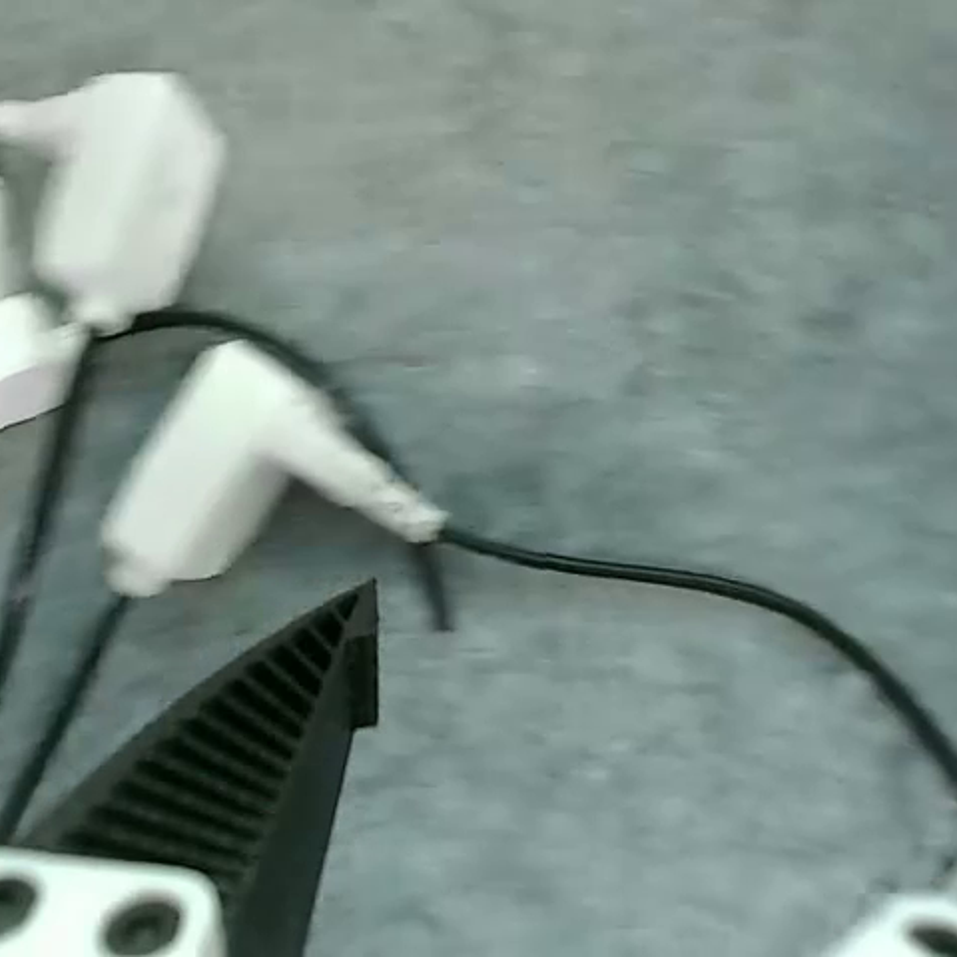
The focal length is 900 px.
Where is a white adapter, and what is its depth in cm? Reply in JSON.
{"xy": [132, 144], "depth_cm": 19.9}
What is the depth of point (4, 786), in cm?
22.0
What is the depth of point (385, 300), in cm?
20.8
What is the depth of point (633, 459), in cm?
18.7
